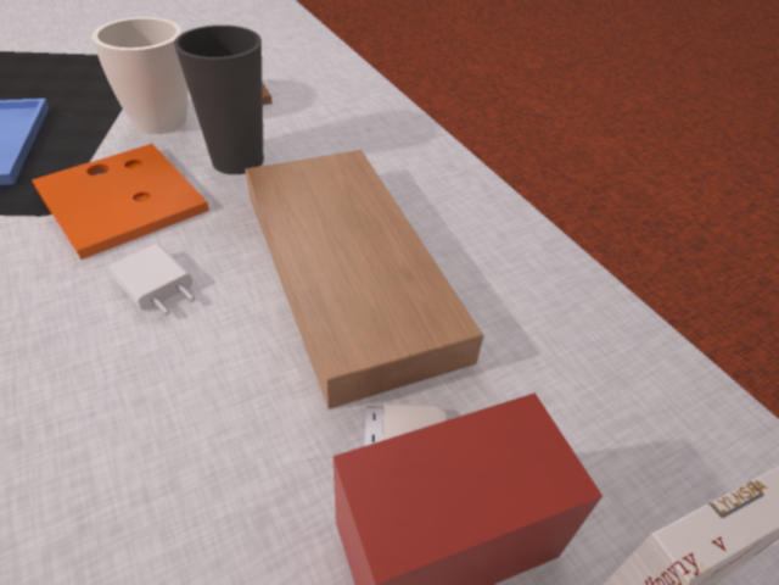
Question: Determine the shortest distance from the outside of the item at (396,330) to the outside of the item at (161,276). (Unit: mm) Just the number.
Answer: 60

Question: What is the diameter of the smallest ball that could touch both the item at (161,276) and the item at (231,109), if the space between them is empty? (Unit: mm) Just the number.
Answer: 112

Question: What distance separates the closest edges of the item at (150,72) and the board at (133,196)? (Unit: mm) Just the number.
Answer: 29

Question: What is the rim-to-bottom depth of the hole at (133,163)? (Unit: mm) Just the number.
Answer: 5

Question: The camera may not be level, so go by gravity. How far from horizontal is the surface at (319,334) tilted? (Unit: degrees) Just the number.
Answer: 0

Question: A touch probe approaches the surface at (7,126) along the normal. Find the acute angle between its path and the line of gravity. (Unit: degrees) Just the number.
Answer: 0

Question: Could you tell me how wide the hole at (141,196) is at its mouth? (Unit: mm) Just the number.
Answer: 14

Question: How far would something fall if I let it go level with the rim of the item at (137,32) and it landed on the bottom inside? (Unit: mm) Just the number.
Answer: 84

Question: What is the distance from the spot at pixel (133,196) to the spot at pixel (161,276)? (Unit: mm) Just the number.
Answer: 109

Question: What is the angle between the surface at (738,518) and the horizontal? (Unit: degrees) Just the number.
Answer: 0

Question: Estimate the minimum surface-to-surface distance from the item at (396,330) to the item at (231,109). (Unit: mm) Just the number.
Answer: 35

